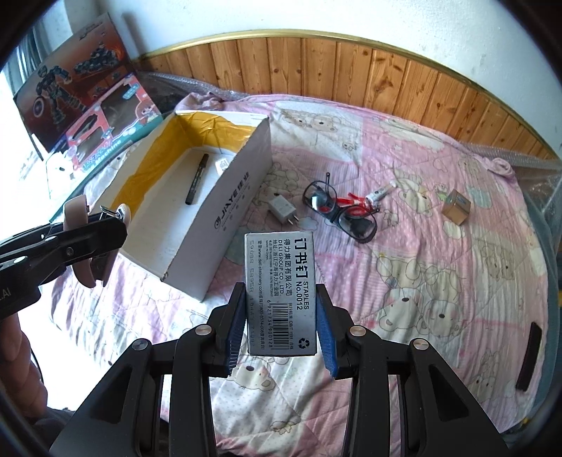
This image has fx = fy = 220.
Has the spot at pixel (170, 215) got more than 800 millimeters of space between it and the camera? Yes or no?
No

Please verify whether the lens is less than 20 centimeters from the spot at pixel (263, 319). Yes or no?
Yes

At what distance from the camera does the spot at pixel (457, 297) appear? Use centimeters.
About 27.6 centimeters from the camera.

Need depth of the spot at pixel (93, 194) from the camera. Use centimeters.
Approximately 42.7 centimeters.

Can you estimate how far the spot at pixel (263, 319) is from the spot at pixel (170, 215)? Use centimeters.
I'd say 36.0 centimeters.

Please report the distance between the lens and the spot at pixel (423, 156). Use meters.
The depth is 0.440 meters.

